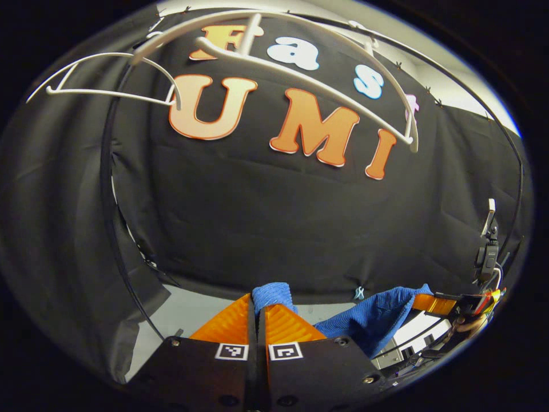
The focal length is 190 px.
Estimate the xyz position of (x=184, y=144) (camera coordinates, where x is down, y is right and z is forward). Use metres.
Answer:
(-0.283, -0.355, 0.630)

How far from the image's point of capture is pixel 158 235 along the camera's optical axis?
2.760 feet

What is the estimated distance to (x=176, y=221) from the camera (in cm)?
81.2

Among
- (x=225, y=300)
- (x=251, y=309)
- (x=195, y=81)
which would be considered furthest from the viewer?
(x=225, y=300)

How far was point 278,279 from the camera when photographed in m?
1.110

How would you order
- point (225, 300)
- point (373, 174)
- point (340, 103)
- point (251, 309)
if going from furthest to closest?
point (225, 300) > point (373, 174) > point (340, 103) > point (251, 309)

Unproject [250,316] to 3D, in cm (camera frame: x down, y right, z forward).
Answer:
(8.3, -1.4, 10.0)

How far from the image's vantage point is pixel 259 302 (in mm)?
120

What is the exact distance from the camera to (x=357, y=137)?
713mm

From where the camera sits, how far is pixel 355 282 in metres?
1.203

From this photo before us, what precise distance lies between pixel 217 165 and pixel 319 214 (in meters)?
0.551

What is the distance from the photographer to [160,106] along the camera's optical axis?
522 millimetres

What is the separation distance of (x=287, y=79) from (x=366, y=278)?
4.821ft

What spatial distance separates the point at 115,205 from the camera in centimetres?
58.4

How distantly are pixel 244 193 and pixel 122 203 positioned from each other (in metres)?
0.577

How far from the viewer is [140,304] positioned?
1.050 ft

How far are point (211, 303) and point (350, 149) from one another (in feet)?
4.172

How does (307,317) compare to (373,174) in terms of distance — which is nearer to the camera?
(373,174)

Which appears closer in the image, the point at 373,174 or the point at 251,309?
the point at 251,309

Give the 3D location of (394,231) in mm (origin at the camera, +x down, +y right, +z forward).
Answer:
(174, 757, 955)

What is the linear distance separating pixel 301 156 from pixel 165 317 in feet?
3.956

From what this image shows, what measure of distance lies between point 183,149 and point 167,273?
0.894 m

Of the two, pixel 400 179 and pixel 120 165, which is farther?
pixel 400 179
